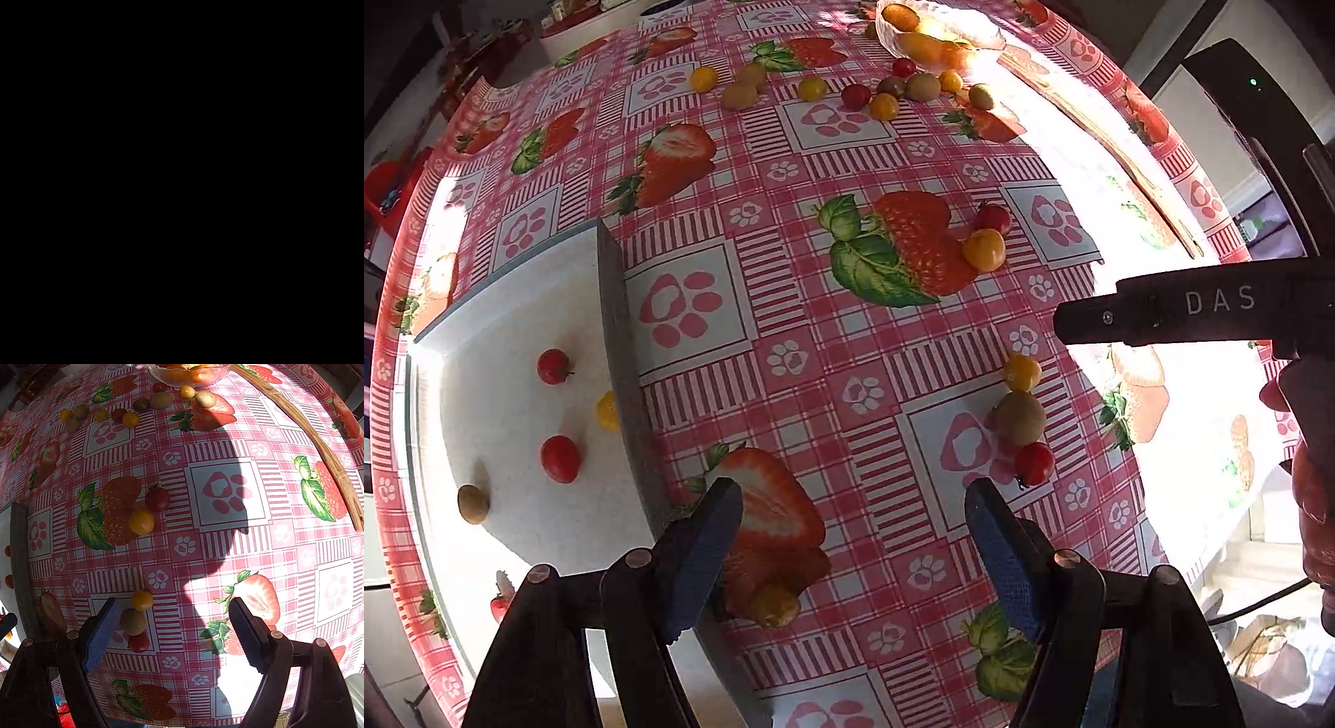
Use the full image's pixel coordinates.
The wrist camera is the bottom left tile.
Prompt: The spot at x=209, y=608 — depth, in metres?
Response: 0.153 metres

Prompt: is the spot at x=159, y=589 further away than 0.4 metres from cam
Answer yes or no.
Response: no

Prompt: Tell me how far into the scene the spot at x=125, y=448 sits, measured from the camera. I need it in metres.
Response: 0.172 metres

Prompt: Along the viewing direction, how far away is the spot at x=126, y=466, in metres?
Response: 0.170 metres

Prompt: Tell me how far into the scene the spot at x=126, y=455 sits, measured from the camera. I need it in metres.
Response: 0.171 metres

